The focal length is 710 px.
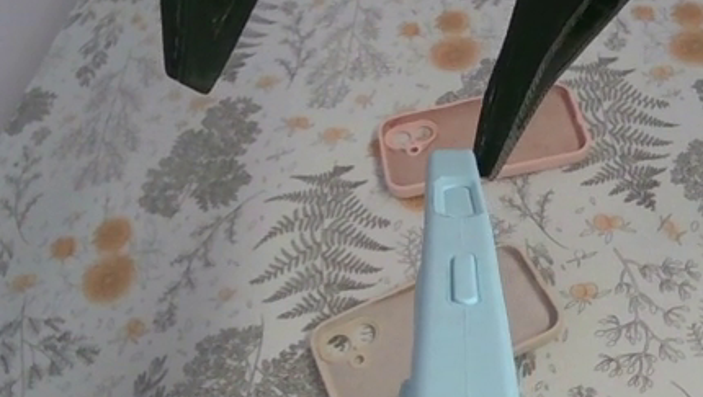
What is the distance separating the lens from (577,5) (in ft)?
0.520

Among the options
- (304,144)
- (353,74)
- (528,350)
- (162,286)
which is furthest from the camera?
(353,74)

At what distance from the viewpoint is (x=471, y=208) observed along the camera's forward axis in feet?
0.431

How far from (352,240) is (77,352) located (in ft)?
0.661

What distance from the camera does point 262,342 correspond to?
47.3 centimetres

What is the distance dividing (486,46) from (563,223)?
19.4 cm

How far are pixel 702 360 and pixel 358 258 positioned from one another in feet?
0.767

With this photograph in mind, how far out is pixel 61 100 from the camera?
0.678m

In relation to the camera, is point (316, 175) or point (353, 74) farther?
point (353, 74)

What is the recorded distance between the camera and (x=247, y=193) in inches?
21.99

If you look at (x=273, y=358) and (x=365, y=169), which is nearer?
(x=273, y=358)

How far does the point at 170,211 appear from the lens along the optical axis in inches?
22.24

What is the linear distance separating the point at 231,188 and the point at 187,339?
5.08 inches

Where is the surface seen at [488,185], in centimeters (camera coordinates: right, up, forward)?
(10.0, 0.9, 51.0)

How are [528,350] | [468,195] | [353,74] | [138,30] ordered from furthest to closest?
[138,30] > [353,74] > [528,350] > [468,195]

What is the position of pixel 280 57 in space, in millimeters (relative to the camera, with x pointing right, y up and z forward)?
(-60, 123, 650)

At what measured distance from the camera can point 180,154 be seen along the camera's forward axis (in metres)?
0.602

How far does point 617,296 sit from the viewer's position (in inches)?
17.02

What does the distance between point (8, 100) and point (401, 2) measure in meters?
0.365

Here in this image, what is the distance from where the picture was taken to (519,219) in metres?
0.486

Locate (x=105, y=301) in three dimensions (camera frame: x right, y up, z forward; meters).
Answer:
(-0.173, -0.074, 0.525)

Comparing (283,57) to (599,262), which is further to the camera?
(283,57)

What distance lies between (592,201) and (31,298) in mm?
410
